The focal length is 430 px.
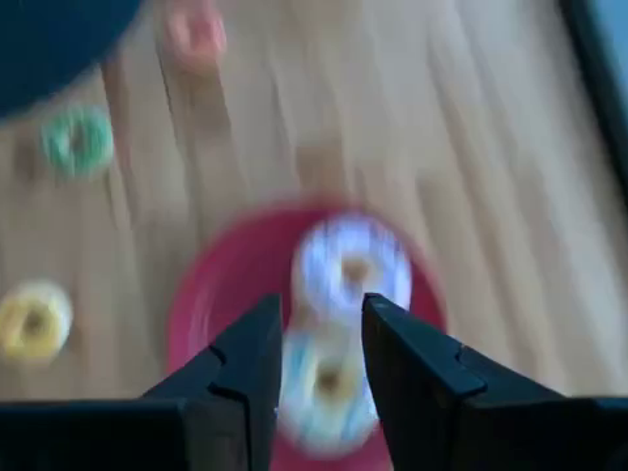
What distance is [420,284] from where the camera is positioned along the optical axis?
0.329m

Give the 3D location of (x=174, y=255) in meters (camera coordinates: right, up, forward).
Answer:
(-0.102, -0.015, 0.305)

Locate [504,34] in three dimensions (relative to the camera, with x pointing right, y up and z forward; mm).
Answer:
(168, 178, 387)

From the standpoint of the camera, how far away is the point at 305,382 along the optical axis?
0.920 ft

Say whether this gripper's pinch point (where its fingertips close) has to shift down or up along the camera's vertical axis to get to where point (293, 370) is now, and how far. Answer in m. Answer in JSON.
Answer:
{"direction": "down", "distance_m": 0.071}

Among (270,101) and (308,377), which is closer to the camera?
(308,377)

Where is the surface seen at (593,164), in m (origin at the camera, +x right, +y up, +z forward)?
(0.244, 0.063, 0.388)

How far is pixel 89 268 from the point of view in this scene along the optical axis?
0.292 m

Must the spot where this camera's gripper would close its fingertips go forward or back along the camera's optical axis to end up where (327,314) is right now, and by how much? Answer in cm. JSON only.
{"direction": "forward", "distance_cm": 16.0}

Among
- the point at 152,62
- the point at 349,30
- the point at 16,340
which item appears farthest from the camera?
the point at 349,30

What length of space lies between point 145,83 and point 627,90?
0.409 meters

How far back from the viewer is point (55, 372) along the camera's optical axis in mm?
279

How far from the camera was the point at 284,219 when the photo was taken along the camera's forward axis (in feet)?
1.061

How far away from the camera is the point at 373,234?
29.8 centimetres

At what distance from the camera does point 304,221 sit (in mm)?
327

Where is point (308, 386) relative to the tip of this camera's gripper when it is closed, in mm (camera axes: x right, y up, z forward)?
(-7, -81, 171)

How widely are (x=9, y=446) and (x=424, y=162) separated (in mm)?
350

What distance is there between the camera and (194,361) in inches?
2.69

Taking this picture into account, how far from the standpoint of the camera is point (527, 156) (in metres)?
0.375

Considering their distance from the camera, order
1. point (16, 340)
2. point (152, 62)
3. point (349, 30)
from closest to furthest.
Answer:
point (16, 340)
point (152, 62)
point (349, 30)

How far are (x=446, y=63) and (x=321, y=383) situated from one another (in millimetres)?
283

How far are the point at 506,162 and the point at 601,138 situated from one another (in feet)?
0.319

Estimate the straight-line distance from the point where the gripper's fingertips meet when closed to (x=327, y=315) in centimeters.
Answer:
16.4

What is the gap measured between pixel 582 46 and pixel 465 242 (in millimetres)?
214

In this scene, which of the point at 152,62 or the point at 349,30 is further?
the point at 349,30

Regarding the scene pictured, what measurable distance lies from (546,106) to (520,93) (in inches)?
1.05

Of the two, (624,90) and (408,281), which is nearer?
(408,281)
